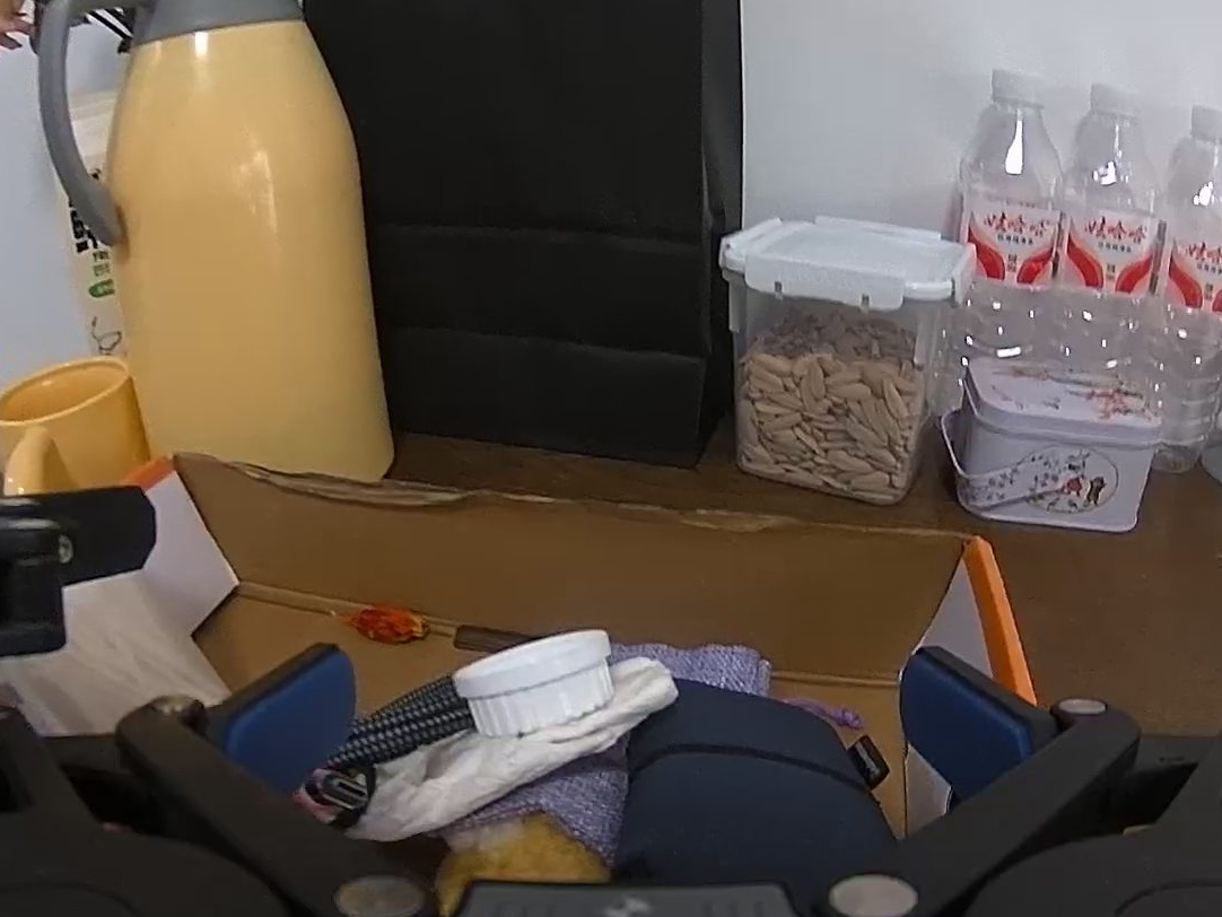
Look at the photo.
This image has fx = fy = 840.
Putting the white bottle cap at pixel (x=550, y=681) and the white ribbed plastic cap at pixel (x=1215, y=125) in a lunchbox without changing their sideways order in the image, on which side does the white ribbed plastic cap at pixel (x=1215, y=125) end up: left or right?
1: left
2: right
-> 2
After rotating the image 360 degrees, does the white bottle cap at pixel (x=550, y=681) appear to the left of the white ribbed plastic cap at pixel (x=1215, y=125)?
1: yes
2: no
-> 1
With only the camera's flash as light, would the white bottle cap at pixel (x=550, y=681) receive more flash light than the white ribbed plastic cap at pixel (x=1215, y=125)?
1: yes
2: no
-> 1
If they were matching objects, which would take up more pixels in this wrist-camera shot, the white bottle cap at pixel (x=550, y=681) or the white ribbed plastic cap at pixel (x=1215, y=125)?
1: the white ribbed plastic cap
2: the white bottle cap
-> 2
